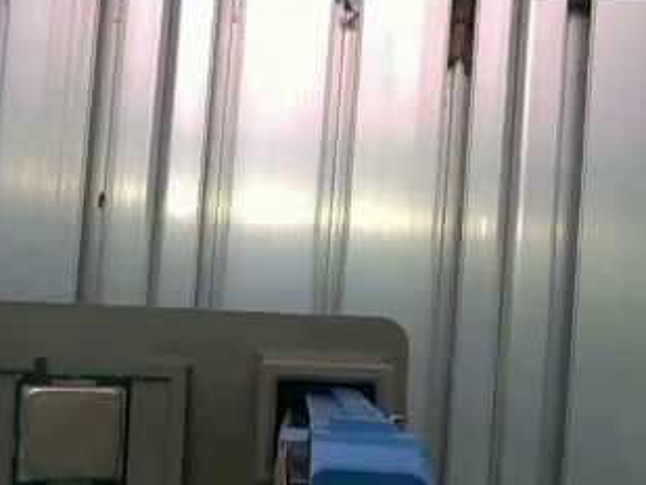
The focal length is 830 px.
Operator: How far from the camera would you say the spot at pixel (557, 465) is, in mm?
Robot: Roughly 280 millimeters
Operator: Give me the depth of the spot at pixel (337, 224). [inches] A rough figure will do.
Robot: Roughly 11 inches
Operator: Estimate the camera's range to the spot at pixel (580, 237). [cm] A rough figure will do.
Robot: Roughly 29 centimeters
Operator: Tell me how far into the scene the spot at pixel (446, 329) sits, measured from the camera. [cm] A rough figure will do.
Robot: Roughly 28 centimeters
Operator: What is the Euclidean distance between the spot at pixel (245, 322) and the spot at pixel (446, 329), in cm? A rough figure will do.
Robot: Roughly 7 centimeters
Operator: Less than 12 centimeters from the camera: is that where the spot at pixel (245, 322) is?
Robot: No
